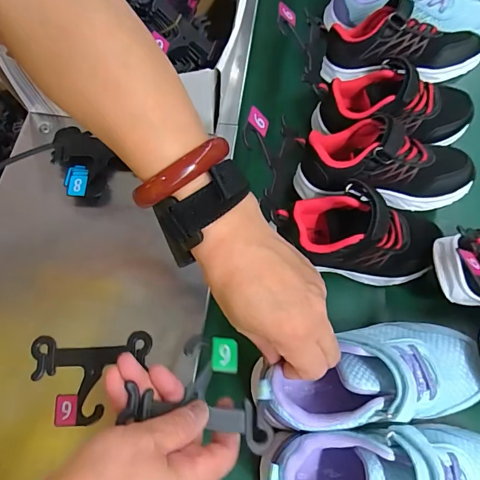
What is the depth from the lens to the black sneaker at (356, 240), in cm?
34.9
